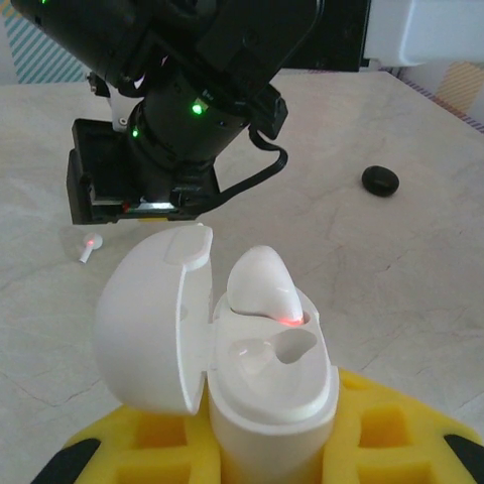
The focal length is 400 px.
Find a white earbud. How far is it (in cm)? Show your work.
Position in the image: (264, 287)
Edges: (230, 274), (297, 289)
Size in the image = √((297 − 230)² + (289 − 274)²) = 69 px
True size ≈ 1.4 cm
Depth = focal length × true size / size in the image = 400 × 1.4 / 69 = 8.1 cm
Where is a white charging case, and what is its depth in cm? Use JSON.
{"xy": [272, 389], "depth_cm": 6.1}
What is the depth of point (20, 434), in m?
0.24
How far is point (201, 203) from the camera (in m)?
0.30
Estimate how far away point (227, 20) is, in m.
0.16
